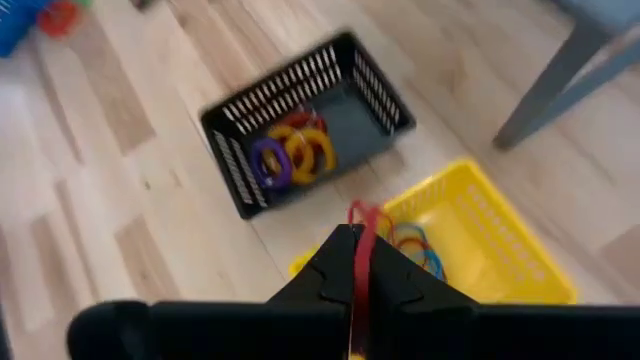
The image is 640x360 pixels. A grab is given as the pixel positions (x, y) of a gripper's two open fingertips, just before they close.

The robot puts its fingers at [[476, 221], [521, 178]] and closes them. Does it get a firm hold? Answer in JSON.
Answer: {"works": false, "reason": "blocked"}

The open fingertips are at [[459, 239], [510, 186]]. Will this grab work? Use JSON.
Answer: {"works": true}

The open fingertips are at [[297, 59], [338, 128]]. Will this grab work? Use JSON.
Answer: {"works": true}

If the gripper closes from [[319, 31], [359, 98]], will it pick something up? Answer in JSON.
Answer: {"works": false, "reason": "off_balance"}

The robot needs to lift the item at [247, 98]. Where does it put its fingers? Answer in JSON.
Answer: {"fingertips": [[364, 127], [440, 140]]}

